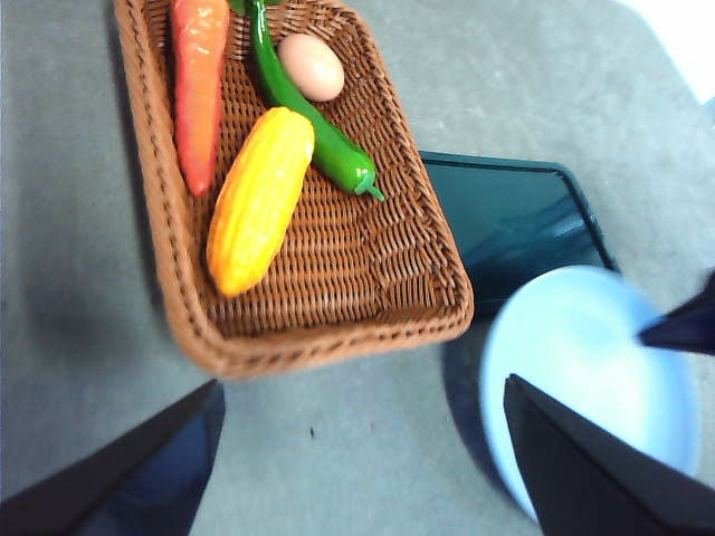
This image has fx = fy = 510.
(1) What move in the gripper's own frame would carry the fingertips to the orange carrot? Use a full sentence.
Solution: The fingertips will meet the orange carrot after a gripper-frame move of 11.0 centimetres to the left, 6.4 centimetres up and 24.5 centimetres forward.
(2) How far apart are the jaw tips and the egg? Use a full sentence.
Solution: The egg sits 33.5 centimetres from the gripper's fingertips.
(3) How far off is the corn from the fingertips in each gripper direction? Use a full sentence.
Solution: To bring the fingertips to the corn, the gripper must move 6.6 centimetres to the left, 0.3 centimetres up and 19.6 centimetres forward.
(4) Gripper-to-long green pepper alignment offset, please. Use a full sentence.
Solution: The in-plane displacement between the gripper axis and the long green pepper amounts to 3.6 centimetres to the left and 3.2 centimetres up.
(5) Give the straight-line distance between the plate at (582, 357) and the tool tip. Use a full sentence.
Solution: The Euclidean distance from the gripper fingertips to the plate is 37.3 centimetres.
(6) Exercise: find the lateral displacement from the fingertips to the flat black tray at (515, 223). Use a full sentence.
Solution: The lateral move that lines the hand up with the flat black tray is 14.8 centimetres to the right.
(7) Horizontal alignment with the brown wicker basket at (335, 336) requires moving which way, left or right? Use a full sentence.
Solution: To center on the brown wicker basket, the arm must translate left.
